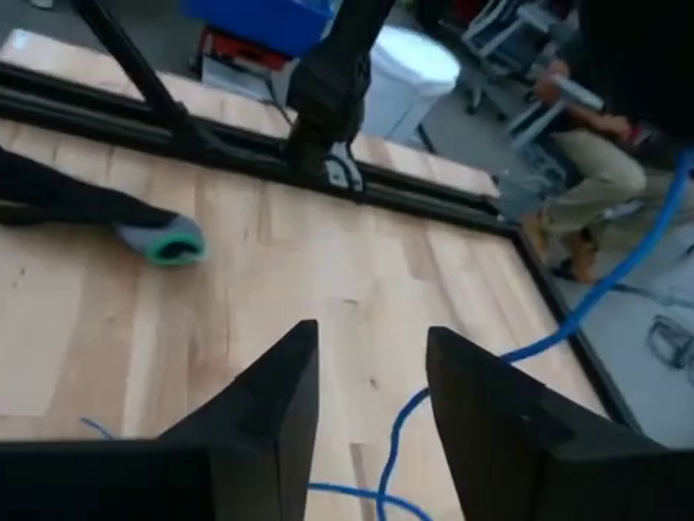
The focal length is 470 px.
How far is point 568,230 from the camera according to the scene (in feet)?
6.749

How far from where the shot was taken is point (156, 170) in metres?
0.503

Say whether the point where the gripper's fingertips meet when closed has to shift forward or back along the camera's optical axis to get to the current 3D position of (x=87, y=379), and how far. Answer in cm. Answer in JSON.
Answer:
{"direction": "forward", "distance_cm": 22.1}

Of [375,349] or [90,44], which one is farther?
[90,44]

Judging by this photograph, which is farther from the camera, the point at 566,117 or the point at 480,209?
the point at 566,117

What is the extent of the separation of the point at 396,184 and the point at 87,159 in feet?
1.322

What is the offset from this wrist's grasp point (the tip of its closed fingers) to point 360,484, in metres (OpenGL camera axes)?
(0.004, -0.159, -0.261)

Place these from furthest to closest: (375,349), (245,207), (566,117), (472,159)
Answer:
(472,159)
(566,117)
(245,207)
(375,349)

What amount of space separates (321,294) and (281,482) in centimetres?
42.8

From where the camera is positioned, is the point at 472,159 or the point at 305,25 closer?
the point at 305,25

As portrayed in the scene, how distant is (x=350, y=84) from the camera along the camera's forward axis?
1.663 feet

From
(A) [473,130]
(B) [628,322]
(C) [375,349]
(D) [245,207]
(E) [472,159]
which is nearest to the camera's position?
(C) [375,349]

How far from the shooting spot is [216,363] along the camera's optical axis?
0.385 meters

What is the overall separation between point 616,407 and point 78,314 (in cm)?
58.3

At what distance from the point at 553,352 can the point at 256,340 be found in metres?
0.392

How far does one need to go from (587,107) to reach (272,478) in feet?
7.241

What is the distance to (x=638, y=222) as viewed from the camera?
208.1cm

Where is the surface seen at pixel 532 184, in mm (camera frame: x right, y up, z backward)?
(865, 354, -2209)

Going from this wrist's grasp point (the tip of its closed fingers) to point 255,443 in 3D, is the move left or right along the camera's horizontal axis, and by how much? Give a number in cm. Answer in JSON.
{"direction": "left", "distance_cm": 1.8}

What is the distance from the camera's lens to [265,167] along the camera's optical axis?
56.5 centimetres

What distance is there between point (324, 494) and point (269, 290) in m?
0.194

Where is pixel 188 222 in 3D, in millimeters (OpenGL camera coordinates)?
(-144, 35, -419)

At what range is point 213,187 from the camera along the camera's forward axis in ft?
1.724

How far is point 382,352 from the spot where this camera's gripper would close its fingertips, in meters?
0.374

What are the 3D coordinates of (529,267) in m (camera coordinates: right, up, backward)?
(0.274, -0.010, -0.712)

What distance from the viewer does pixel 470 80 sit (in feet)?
11.648

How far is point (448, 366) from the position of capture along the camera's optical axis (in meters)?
0.089
